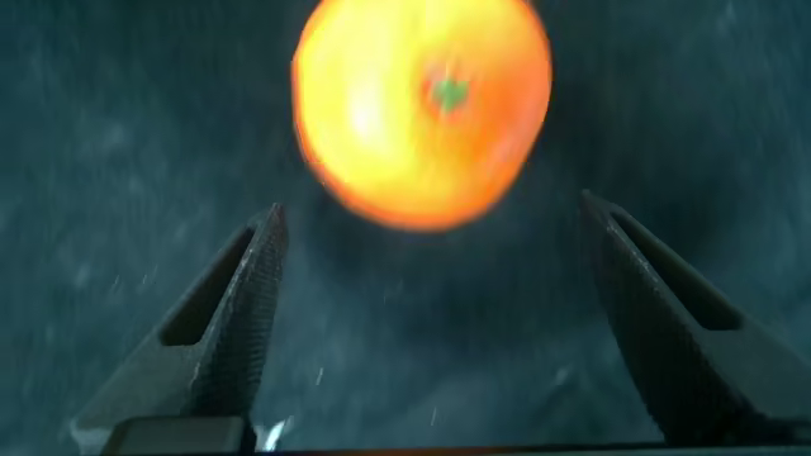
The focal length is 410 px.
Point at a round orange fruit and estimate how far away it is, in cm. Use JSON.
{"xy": [423, 71], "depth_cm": 9.6}
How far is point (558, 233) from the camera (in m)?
0.18
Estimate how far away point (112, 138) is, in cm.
13.1
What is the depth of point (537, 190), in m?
0.17
